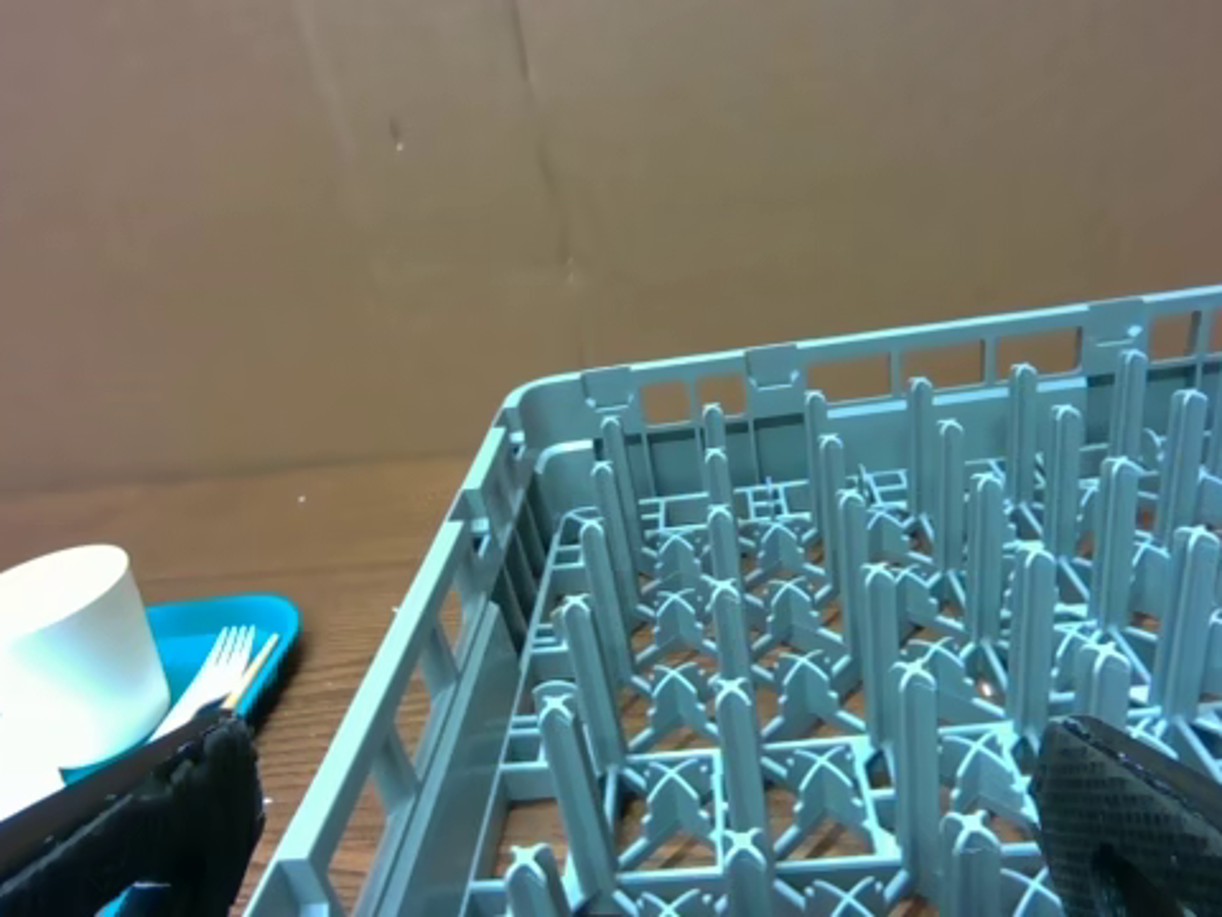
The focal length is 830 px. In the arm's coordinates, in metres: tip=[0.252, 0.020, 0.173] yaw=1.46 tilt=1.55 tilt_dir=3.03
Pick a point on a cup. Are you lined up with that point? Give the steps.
Cup: pixel (70, 648)
Where the gripper would land if it went straight down: below the picture
Offset right in the picture ≈ -0.269 m
Offset up in the picture ≈ 0.208 m
Picture right, in the arm's axes = (cos(yaw), sin(yaw)) = (cos(1.46), sin(1.46)) = (0.111, 0.994)
Picture up, in the arm's axes = (-sin(yaw), cos(yaw)) = (-0.994, 0.111)
Move = offset right * picture right + offset up * picture up = -0.269 * (0.111, 0.994) + 0.208 * (-0.994, 0.111) = (-0.237, -0.244) m
Target = tip + move = (0.252, 0.020) + (-0.237, -0.244) = (0.015, -0.224) m
Distance to move = sqrt((-0.237)^2 + (-0.244)^2) = 0.340 m
Lined up (within 0.02 m)? 0.340 >= 0.02, so no
